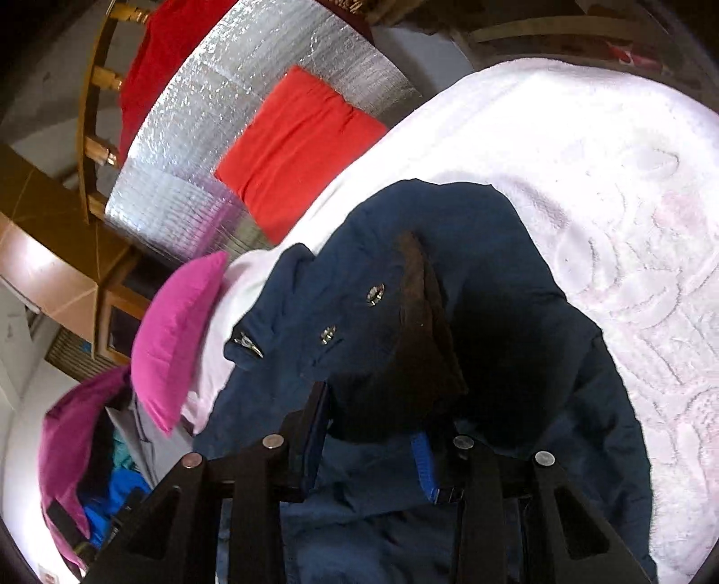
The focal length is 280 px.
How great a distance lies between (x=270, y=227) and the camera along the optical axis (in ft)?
2.062

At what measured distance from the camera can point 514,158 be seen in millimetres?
190

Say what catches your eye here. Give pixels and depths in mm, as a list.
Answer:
- jacket (450, 225): 153 mm

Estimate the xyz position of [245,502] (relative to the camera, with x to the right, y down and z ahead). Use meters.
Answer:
(-0.028, 0.044, 0.050)

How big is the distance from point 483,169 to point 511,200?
6.0cm

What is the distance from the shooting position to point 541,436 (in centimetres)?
8.5

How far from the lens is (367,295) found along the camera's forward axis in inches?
6.70

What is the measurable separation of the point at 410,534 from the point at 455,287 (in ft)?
0.426

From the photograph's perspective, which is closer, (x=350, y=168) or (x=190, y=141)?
(x=350, y=168)

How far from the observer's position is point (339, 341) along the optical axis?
0.531ft

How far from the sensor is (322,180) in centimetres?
55.2

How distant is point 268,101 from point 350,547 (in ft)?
2.905

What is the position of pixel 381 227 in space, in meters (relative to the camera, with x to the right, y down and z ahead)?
(0.014, -0.072, 0.214)

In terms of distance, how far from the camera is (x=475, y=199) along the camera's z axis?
0.153m

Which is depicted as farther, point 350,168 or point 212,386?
point 212,386

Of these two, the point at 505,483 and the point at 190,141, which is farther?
the point at 190,141

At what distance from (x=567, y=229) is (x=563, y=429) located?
12.5cm

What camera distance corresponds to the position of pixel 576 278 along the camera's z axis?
124 millimetres
